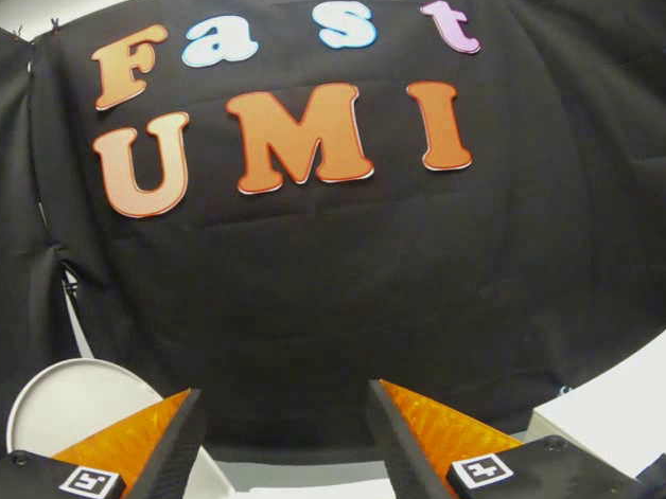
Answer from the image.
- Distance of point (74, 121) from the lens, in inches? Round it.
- about 34 inches
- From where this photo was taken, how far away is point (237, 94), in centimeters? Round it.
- about 91 centimeters
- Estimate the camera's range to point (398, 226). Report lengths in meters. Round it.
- about 0.99 meters
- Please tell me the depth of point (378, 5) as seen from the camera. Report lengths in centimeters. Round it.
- about 96 centimeters
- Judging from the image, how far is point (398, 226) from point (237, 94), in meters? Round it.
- about 0.65 meters
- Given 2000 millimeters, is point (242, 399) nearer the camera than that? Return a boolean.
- true
